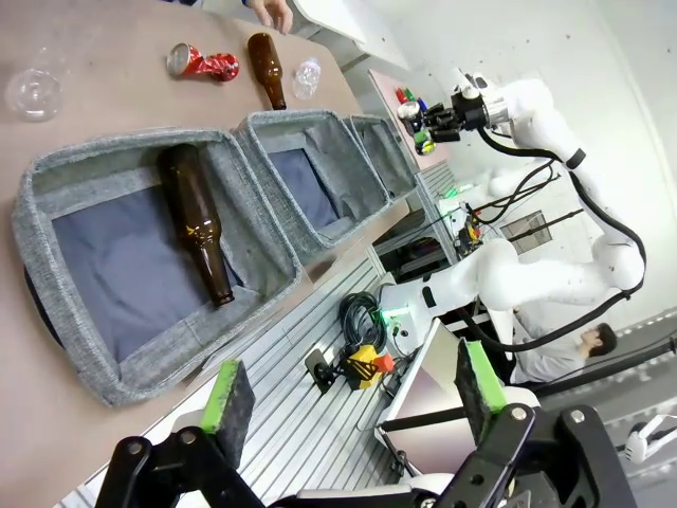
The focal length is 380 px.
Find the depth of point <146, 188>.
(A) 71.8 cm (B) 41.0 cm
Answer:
(B)
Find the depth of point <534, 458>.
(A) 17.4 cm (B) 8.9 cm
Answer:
(B)
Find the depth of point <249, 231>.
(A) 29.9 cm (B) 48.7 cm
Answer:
(B)
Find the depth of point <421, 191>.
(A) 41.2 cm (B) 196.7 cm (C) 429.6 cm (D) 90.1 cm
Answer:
(B)
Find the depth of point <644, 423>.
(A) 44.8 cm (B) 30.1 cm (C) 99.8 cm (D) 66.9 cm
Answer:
(C)
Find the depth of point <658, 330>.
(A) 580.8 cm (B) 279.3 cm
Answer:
(B)
